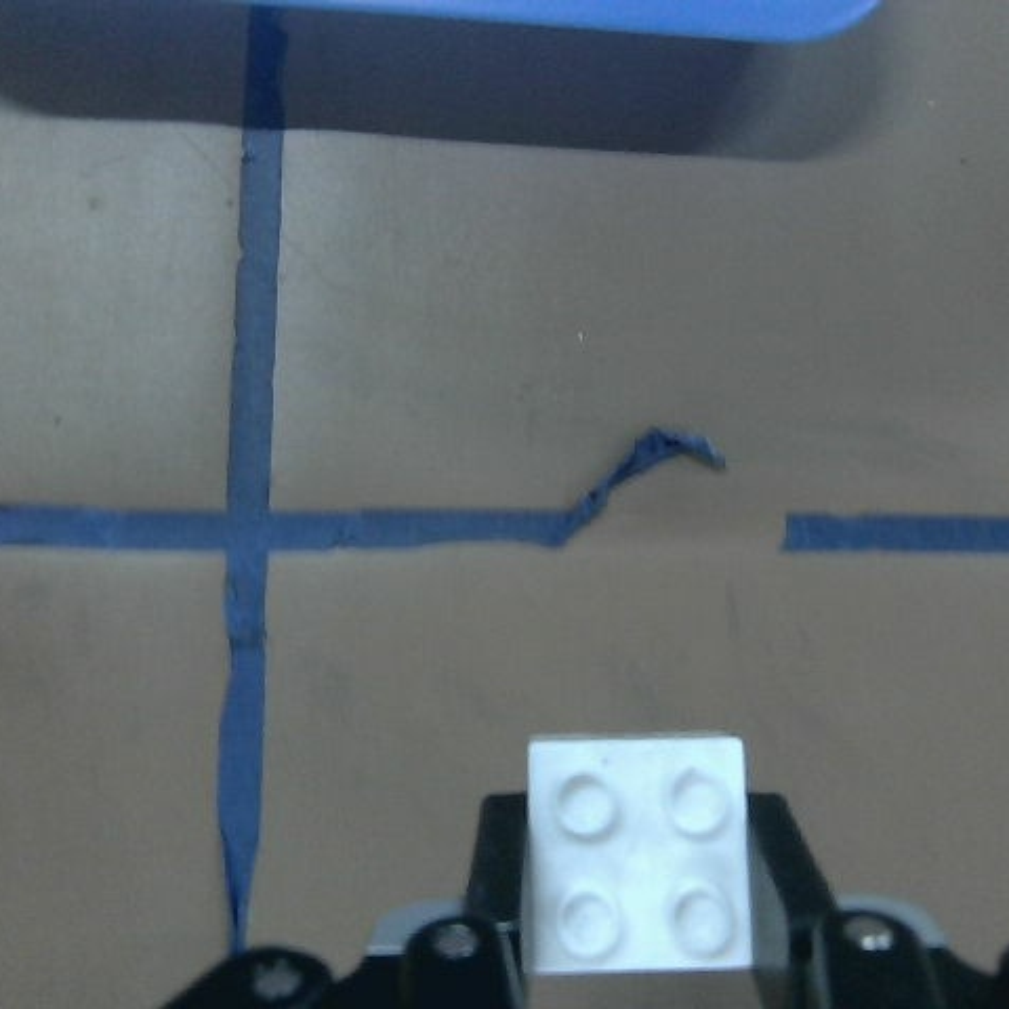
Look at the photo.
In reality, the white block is 31 mm wide.
